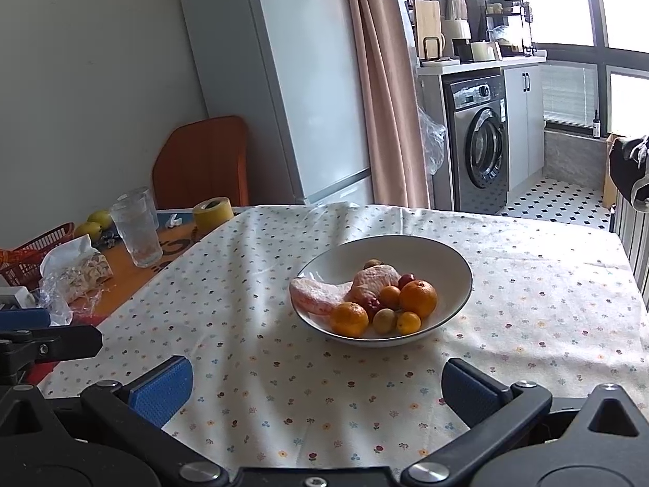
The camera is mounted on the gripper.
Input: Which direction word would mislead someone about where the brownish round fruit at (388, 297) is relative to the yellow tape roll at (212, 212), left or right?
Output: left
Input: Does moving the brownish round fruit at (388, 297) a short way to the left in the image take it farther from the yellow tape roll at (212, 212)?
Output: no
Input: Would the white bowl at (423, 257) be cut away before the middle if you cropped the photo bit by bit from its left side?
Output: no
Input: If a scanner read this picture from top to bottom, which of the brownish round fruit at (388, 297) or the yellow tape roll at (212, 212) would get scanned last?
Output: the brownish round fruit
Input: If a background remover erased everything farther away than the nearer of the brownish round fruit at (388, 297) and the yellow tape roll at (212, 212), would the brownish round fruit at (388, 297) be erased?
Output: no
